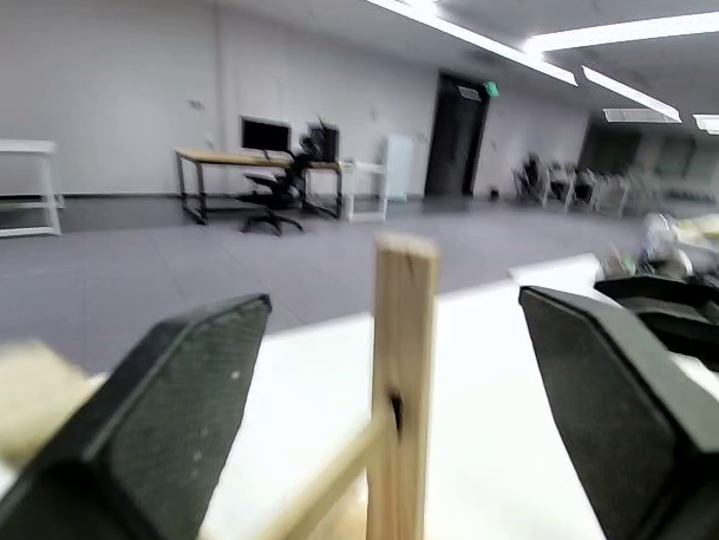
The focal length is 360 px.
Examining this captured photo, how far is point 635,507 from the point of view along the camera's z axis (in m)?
0.052

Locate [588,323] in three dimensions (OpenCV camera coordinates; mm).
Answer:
(44, 10, 67)

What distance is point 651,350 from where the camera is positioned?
59 mm

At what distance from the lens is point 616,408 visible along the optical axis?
0.058 m

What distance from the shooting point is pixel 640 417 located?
5.3cm

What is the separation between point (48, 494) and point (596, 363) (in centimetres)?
8.3

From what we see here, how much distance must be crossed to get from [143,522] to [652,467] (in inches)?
2.91

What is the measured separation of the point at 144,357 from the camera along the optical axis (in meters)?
0.057

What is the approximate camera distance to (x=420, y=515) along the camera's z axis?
173 millimetres

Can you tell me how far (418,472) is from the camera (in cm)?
16.6

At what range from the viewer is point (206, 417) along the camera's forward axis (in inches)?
2.61

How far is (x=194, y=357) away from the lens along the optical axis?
2.50 inches

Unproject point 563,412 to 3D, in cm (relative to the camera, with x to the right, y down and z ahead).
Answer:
(4.4, 3.1, 7.5)

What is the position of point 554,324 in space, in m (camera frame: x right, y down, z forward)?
(0.044, 0.012, 0.079)

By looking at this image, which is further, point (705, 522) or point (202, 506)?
point (202, 506)

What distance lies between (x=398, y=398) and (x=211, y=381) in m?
0.108

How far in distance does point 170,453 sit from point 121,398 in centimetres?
1.3

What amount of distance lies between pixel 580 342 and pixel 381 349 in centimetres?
9.8

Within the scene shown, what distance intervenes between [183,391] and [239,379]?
22 millimetres
